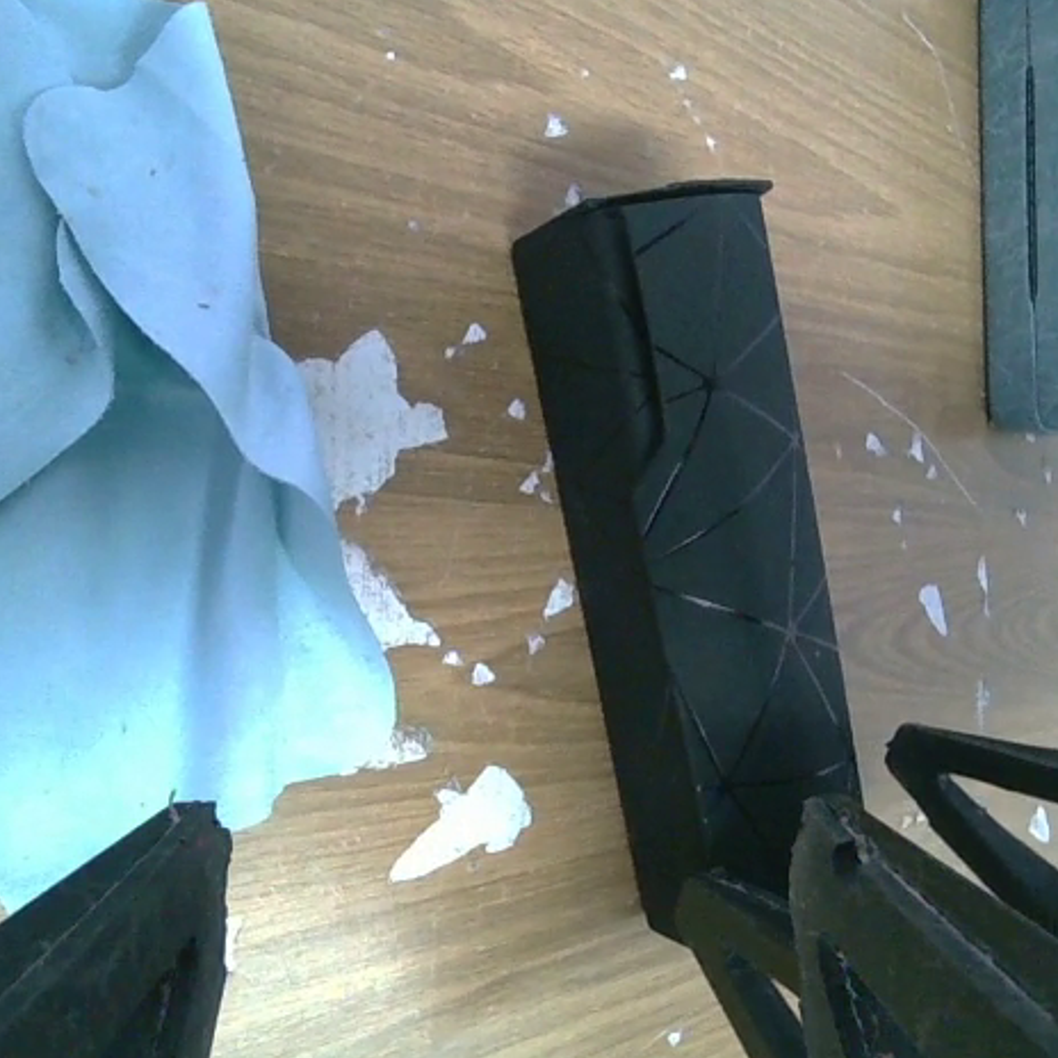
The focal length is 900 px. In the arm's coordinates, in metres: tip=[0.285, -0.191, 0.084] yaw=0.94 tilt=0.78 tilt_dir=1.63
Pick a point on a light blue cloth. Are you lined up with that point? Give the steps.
Light blue cloth: pixel (99, 616)
Where the gripper would land if lowered vertically: (272, 754)
Gap right in the picture ≈ -0.025 m
Gap up in the picture ≈ 0.024 m
Picture right, in the arm's axes = (cos(yaw), sin(yaw)) = (cos(0.94), sin(0.94)) = (0.590, 0.808)
Picture up, in the arm's axes = (-sin(yaw), cos(yaw)) = (-0.808, 0.590)
Move = gap right × picture right + gap up × picture up = -0.025 × (0.590, 0.808) + 0.024 × (-0.808, 0.590) = (-0.034, -0.006) m
Goal = tip + move = (0.285, -0.191) + (-0.034, -0.006) = (0.251, -0.197) m
Length of the move = √((-0.034)² + (-0.006)²) = 0.035 m
Lined up (within 0.02 m)? 0.035 ≥ 0.02, so no
